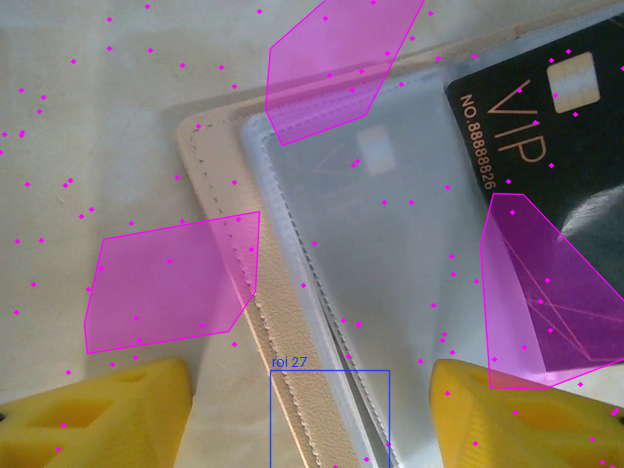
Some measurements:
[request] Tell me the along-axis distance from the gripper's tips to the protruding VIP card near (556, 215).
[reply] 0.021 m
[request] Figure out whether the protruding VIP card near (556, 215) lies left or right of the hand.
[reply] Right
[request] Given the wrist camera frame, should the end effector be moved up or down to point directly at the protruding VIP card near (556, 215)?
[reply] Up
